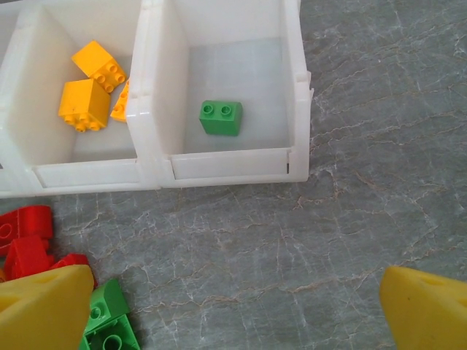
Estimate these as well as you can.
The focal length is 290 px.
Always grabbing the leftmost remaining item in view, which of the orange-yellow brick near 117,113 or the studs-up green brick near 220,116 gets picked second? The studs-up green brick
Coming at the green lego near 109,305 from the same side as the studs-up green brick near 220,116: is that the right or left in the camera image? Right
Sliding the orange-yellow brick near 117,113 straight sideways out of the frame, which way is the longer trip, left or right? Right
